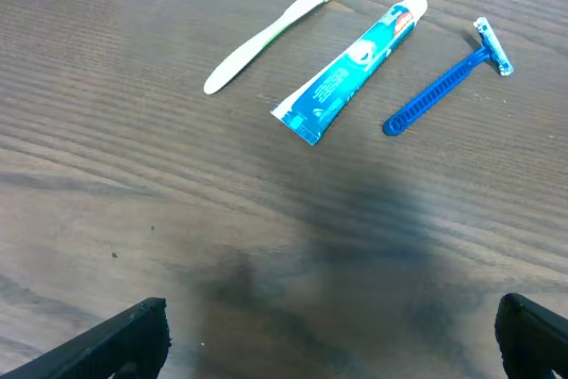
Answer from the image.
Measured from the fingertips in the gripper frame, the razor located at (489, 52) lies 11.6 centimetres right, 5.4 centimetres up and 19.0 centimetres forward.
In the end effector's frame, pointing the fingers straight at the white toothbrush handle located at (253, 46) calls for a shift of 4.7 centimetres left and 5.9 centimetres up.
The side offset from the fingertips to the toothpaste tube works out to 1.0 centimetres left.
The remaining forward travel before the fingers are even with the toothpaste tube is 13.7 centimetres.
